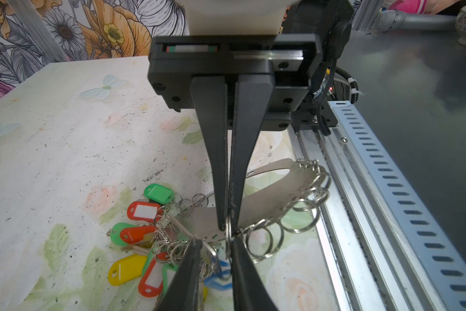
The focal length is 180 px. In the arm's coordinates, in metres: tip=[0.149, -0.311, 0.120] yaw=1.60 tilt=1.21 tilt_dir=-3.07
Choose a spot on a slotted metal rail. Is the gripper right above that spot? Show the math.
Slotted metal rail: at (378, 215)
Going straight down, the gripper lands at: (227, 282)
Gap right in the picture ≈ 0.177 m
Gap up in the picture ≈ 0.056 m
Picture right, in the arm's axes = (cos(yaw), sin(yaw)) = (cos(1.60), sin(1.60)) = (-0.029, 1.000)
Picture up, in the arm's axes = (-sin(yaw), cos(yaw)) = (-1.000, -0.029)
Move = gap right × picture right + gap up × picture up = 0.177 × (-0.029, 1.000) + 0.056 × (-1.000, -0.029) = (-0.061, 0.175) m
Goal = tip + move = (0.149, -0.311) + (-0.061, 0.175) = (0.088, -0.136) m
Distance to move = √((-0.061)² + 0.175²) = 0.185 m
Lined up (within 0.02 m)? 0.185 ≥ 0.02, so no
